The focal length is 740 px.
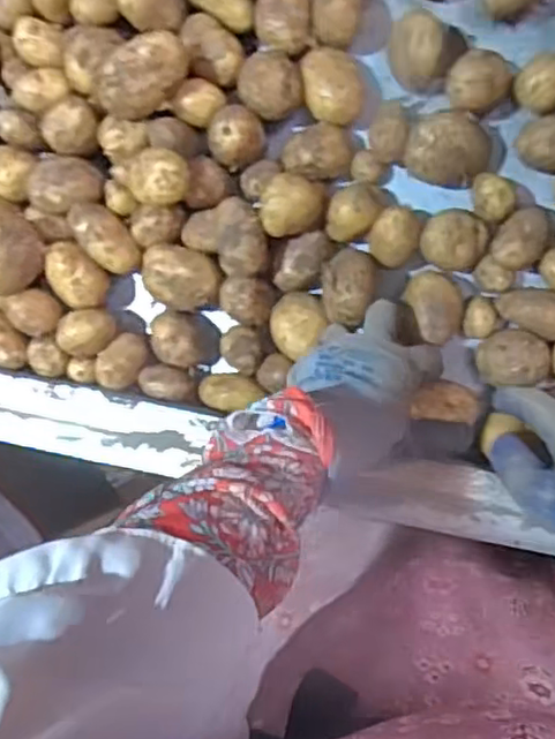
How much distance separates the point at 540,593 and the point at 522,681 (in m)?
0.099

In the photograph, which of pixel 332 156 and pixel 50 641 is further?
pixel 332 156

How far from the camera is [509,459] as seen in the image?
0.469 metres

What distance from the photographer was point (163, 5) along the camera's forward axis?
55.4 cm

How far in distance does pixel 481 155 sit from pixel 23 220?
32.5 cm

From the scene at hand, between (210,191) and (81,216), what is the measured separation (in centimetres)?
9.9

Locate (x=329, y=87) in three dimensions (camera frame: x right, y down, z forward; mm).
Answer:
(38, -190, 536)

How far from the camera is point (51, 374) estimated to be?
58.0 centimetres

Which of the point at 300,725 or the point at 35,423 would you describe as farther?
the point at 35,423

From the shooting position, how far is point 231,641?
322 mm

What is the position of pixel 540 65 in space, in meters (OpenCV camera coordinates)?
(0.173, -0.197, 0.496)

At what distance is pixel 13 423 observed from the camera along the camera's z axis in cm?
56.4

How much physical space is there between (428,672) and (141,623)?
173mm

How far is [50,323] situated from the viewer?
0.571 m

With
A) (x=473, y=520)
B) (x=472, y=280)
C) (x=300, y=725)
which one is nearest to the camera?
(x=300, y=725)

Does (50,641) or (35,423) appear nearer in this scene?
(50,641)

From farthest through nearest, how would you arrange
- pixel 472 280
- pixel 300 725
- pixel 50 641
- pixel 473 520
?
pixel 472 280 → pixel 473 520 → pixel 300 725 → pixel 50 641

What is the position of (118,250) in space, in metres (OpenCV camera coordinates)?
(-0.111, -0.081, 0.563)

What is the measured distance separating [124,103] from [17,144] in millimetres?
88

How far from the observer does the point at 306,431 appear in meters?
0.390

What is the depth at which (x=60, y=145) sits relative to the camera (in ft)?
1.881

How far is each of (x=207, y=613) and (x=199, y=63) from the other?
1.283 ft

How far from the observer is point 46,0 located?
571 millimetres
